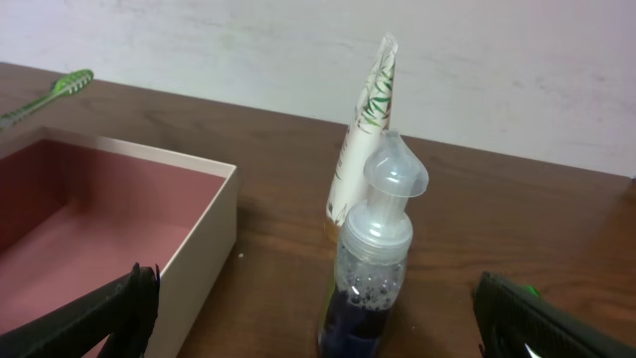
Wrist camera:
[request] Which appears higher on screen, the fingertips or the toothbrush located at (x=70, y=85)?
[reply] The toothbrush located at (x=70, y=85).
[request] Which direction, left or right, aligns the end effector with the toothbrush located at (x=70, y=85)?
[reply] Left.
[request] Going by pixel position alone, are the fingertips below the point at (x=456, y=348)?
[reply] No.
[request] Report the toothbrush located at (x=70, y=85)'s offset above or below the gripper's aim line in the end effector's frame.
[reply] Up by 34 millimeters.
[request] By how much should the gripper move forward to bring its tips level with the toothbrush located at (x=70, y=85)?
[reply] About 179 millimeters.
